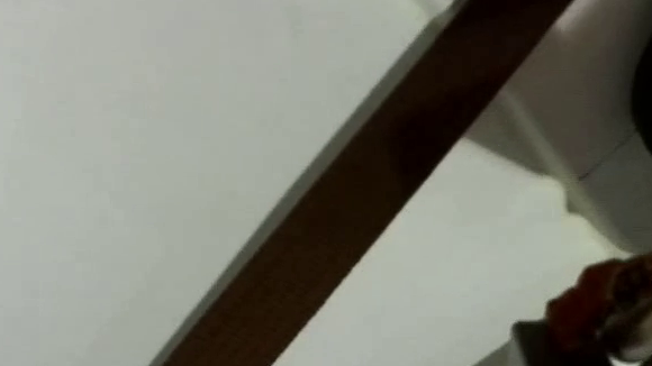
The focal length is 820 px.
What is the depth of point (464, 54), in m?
0.172
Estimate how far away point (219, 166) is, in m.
0.196
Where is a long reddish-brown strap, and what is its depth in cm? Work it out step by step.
Pixel: (401, 133)
Edges: (259, 236), (330, 295)
Apparent size = sqrt((330 - 259)^2 + (295 - 236)^2) = 92 px
Real size: about 2.1 cm
Distance from the camera = focal length * real size / apparent size = 820 * 2.1 / 92 = 18.7 cm
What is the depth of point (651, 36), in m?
0.200
